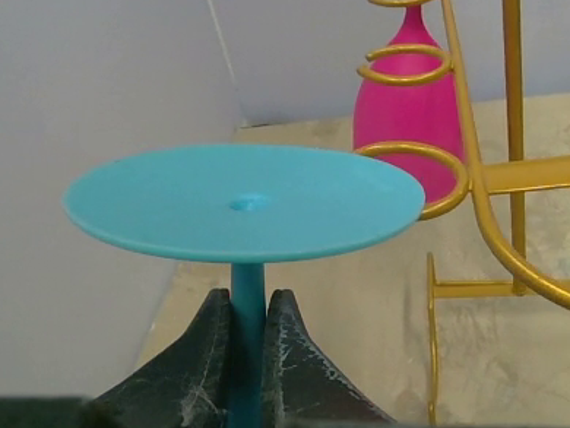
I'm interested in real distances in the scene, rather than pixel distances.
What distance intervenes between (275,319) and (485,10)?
0.78 meters

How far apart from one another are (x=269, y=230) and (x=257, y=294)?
2.4 centimetres

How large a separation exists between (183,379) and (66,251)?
1.447 feet

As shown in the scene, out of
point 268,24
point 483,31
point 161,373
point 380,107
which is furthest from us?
point 268,24

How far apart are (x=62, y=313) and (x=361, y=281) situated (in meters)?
0.29

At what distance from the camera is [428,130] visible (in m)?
0.36

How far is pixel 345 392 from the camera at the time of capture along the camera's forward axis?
0.08 metres

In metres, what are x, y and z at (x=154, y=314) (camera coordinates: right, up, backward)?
(-0.141, -0.109, -0.615)

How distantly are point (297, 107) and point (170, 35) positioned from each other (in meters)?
0.28

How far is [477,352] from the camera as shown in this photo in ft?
1.62

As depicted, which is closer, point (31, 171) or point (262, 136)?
point (31, 171)

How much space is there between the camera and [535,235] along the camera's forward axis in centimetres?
58.7

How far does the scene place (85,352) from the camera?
504 millimetres

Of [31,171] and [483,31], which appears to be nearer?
[31,171]

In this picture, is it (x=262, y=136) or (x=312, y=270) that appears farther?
(x=262, y=136)

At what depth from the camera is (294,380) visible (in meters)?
0.09

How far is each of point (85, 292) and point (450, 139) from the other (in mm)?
342

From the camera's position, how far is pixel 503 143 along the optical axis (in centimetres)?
72.7

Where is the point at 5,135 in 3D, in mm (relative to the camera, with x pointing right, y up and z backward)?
(-216, 61, -436)

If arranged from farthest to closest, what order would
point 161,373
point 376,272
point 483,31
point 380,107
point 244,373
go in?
point 483,31
point 376,272
point 380,107
point 244,373
point 161,373

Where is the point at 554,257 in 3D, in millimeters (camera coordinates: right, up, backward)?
(266, -43, -558)

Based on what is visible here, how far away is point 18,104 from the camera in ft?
1.48

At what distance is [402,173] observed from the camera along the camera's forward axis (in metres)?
0.13
